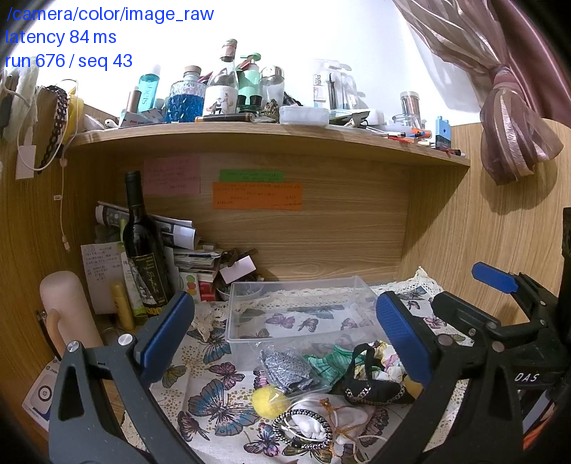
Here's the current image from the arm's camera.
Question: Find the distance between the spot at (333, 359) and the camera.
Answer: 23.8 centimetres

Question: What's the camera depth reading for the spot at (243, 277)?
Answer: 45.2 centimetres

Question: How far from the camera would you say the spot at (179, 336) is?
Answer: 8.1 centimetres

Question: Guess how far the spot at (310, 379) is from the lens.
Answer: 20.7 centimetres

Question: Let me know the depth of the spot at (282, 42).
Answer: 41.2 centimetres

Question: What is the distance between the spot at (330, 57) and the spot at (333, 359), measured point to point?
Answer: 65.6 centimetres

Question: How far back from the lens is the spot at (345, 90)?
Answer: 41.7 centimetres

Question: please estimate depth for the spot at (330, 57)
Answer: 43.7 centimetres

